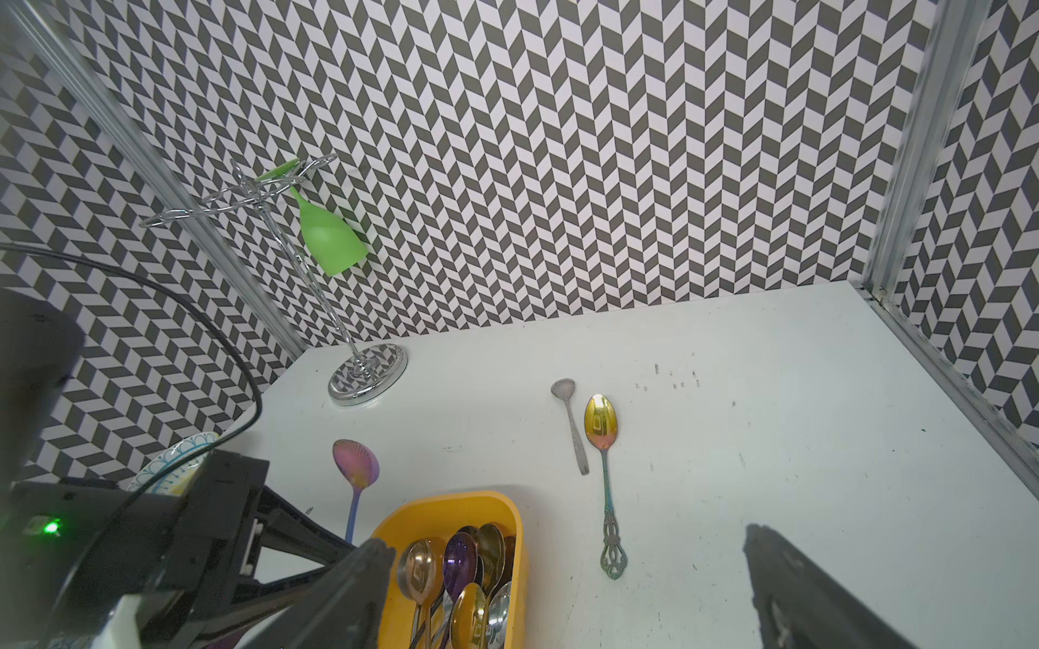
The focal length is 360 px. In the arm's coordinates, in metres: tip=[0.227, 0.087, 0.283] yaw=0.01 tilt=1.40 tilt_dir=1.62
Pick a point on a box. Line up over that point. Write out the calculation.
Box: pixel (449, 502)
Spot straight below the gripper: below the picture
Offset right in the picture: about -0.156 m
Offset up in the picture: about 0.161 m
Picture right, in the arm's axes = (cos(yaw), sin(yaw)) = (cos(0.01), sin(0.01)) = (1.000, 0.010)
Picture up, in the arm's axes = (-sin(yaw), cos(yaw)) = (-0.010, 1.000)
Move = offset right * picture right + offset up * picture up = -0.156 * (1.000, 0.010) + 0.161 * (-0.010, 1.000) = (-0.158, 0.159) m
Target = tip + move = (0.227, 0.087) + (-0.158, 0.159) = (0.069, 0.246) m
Length of the move = sqrt((-0.158)^2 + 0.159^2) = 0.224 m
Lined up before moving (within 0.02 m)? 0.224 >= 0.02, so no
